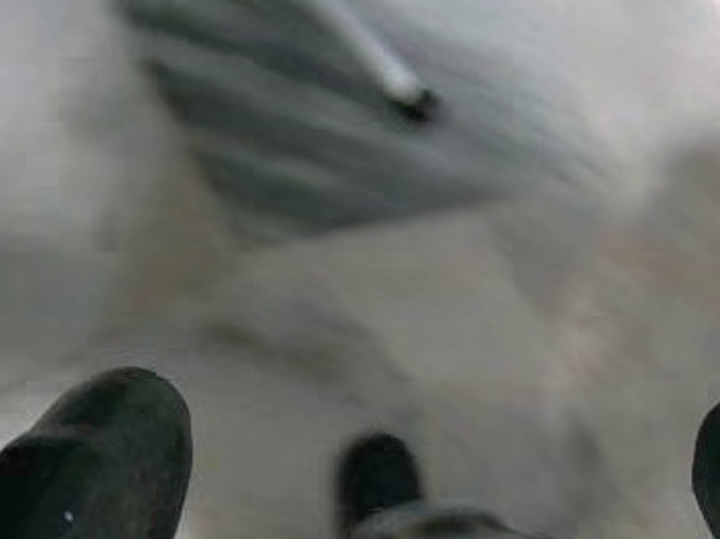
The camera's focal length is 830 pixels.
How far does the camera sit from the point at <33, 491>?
6.8 centimetres.

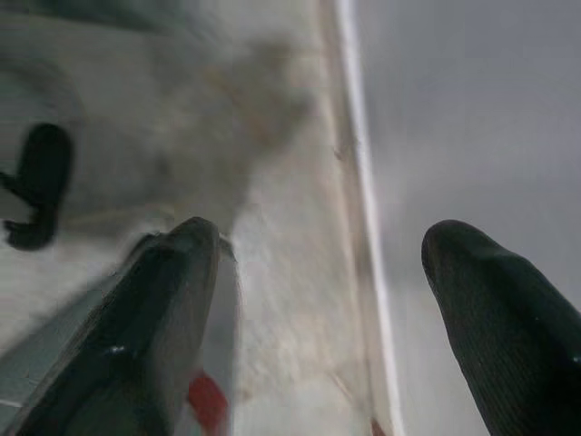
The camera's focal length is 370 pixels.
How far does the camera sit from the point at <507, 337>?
6.5 centimetres.

